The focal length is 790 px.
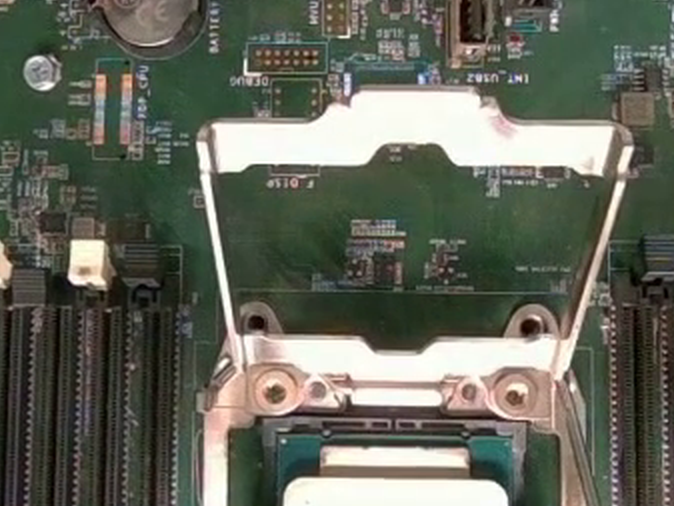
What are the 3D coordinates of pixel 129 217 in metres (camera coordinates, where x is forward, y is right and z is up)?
(0.163, -0.043, 0.008)

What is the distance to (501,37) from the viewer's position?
0.161 meters

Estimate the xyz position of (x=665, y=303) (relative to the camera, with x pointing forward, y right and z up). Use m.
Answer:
(0.151, 0.062, -0.009)

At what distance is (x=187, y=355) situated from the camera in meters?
0.162

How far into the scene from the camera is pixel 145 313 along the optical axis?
0.523 ft

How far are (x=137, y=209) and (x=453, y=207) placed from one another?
6.5cm

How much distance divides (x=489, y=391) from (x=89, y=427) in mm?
80

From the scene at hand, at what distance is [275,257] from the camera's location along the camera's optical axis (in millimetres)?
163

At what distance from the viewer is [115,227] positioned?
16.3cm

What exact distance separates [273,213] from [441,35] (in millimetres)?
51

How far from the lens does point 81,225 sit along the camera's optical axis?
0.162 meters

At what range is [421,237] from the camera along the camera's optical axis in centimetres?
16.2

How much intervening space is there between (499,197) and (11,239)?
4.00 inches

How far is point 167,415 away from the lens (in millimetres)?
161

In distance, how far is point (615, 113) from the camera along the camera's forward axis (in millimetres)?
161

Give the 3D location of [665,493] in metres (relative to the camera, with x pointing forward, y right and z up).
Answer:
(0.157, 0.063, -0.046)

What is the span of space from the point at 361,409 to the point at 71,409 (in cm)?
5.8
